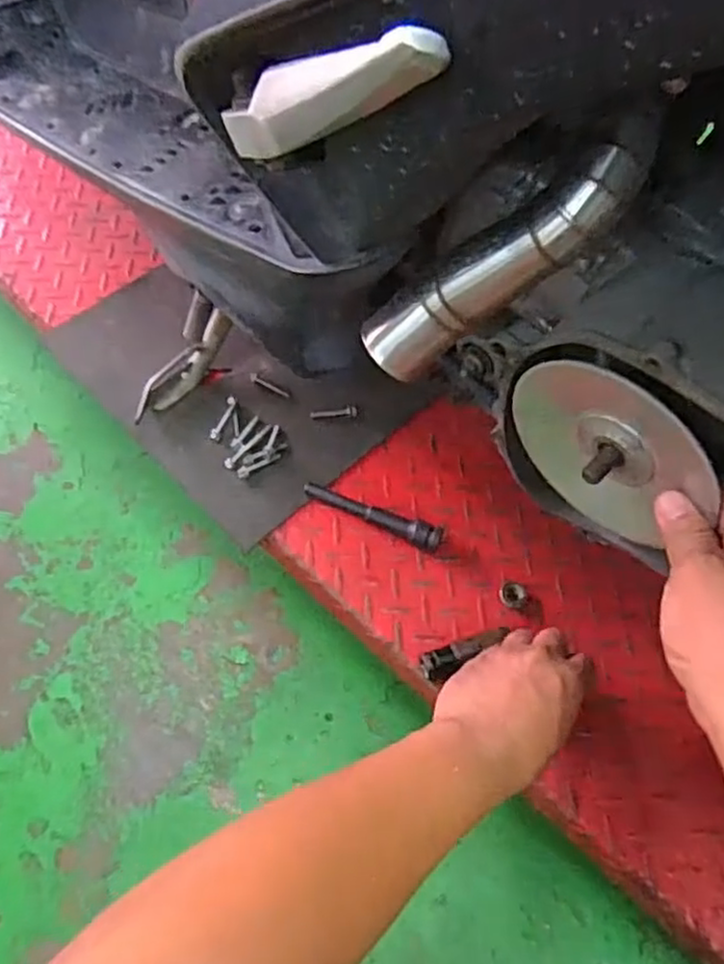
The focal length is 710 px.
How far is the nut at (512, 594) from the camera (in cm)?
59.4
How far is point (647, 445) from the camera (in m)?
0.394
